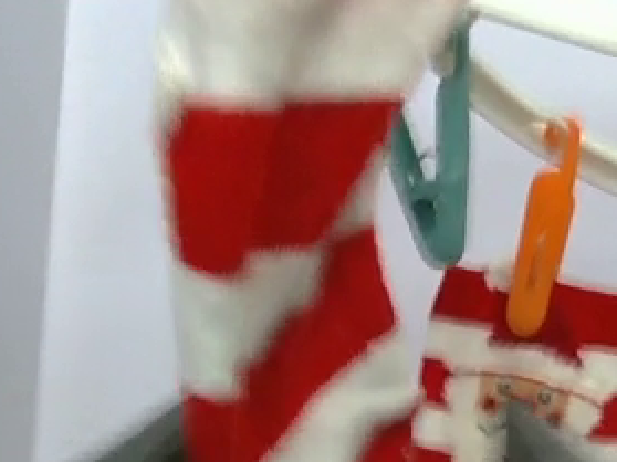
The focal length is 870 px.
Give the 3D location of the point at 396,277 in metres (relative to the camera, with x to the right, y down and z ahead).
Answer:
(0.051, 0.027, 0.493)

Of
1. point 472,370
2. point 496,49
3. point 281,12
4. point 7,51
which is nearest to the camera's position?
point 281,12

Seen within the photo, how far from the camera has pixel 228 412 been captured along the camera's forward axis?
0.11 metres

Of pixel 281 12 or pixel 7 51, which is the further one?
pixel 7 51

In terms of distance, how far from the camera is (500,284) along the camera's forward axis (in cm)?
31.0

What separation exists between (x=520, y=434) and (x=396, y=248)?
373 mm

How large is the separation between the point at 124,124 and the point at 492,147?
0.756ft

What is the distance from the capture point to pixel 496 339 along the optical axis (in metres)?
0.31

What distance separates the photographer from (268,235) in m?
0.10

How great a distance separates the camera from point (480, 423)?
0.31m

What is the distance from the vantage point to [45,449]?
594mm

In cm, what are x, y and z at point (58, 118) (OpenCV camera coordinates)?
(-15.8, -7.0, 57.6)

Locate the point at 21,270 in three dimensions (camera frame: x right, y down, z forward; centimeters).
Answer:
(-18.0, 2.6, 56.5)

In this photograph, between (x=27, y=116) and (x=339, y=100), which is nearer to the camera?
(x=339, y=100)

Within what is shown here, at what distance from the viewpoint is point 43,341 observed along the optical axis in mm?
591

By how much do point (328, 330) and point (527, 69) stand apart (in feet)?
1.30

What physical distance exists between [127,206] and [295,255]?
1.564 ft

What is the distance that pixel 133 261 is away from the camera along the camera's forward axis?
57.0 cm

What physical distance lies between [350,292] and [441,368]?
21.7cm

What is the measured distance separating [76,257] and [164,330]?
3.01 inches

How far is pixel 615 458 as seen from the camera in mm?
298

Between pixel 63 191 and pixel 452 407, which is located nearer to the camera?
pixel 452 407

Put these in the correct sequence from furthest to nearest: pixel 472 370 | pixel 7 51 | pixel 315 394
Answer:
pixel 7 51
pixel 472 370
pixel 315 394
